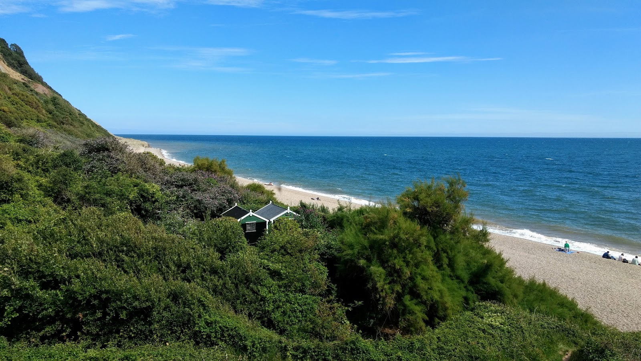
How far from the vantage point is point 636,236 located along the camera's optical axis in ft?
79.3

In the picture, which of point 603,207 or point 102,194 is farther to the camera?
point 603,207

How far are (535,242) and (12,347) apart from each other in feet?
84.4

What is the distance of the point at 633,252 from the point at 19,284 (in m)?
29.0

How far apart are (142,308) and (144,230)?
252 centimetres

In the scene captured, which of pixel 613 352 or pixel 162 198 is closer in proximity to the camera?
pixel 613 352

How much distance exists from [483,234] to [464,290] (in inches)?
96.3

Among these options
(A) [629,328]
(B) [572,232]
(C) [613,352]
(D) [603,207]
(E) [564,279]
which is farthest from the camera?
(D) [603,207]

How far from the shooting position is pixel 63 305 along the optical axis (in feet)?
24.1

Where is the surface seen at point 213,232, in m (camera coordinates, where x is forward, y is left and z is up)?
(10.37, 3.13, -1.52)

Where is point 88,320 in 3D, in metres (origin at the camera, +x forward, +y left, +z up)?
(7.34, 4.81, -2.89)

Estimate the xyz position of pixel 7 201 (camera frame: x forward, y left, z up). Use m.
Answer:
(11.26, 9.97, -0.68)

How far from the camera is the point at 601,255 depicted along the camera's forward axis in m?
20.6

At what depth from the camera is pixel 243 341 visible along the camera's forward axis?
296 inches

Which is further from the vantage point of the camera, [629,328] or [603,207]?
[603,207]

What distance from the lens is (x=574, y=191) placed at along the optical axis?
3925 cm

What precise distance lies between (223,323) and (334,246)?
15.8 feet

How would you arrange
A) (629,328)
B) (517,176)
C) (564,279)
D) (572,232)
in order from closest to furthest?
1. (629,328)
2. (564,279)
3. (572,232)
4. (517,176)

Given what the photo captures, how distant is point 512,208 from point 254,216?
2811cm

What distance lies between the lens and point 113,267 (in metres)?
8.05

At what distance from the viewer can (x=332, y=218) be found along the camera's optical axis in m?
14.3

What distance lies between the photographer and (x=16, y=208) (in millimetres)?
10914

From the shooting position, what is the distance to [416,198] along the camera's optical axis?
11312 mm
